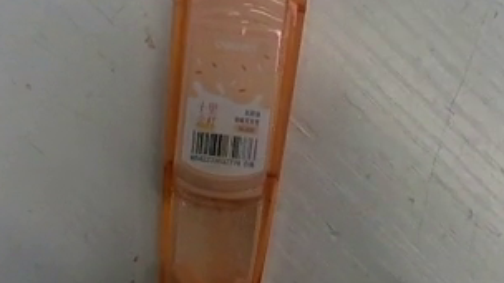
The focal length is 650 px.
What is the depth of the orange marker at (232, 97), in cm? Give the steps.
Physical size ~ 2.5 cm
Endpoints: (170, 94), (290, 101)
Apparent size = sqrt((290 - 170)**2 + (101 - 94)**2) = 120 px
Depth = focal length * physical size / apparent size = 650 * 2.5 / 120 = 13.5 cm
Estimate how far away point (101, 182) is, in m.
0.145
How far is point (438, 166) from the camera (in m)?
0.145
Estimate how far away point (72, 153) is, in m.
0.144
